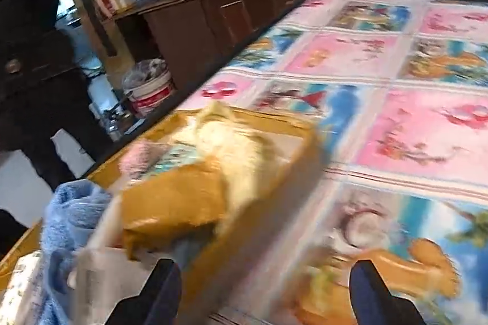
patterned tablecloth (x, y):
(412,143)
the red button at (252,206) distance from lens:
Red button not found.
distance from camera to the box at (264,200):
21.7 cm.
